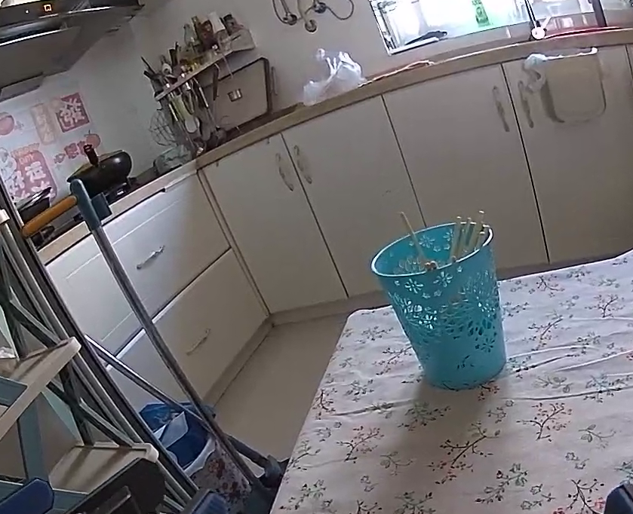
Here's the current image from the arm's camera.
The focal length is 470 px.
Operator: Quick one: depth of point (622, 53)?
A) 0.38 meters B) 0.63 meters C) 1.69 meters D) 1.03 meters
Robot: D
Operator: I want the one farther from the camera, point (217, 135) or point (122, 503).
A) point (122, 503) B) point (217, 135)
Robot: B
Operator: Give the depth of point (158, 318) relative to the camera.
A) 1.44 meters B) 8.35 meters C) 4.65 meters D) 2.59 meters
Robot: A
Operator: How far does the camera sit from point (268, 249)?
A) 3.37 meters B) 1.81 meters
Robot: B
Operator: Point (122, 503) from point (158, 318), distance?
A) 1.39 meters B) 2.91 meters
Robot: A
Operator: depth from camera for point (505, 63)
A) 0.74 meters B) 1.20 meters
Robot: B
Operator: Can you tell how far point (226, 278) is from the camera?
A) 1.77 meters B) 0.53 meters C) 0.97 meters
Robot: A
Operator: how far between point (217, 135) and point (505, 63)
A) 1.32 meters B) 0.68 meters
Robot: A
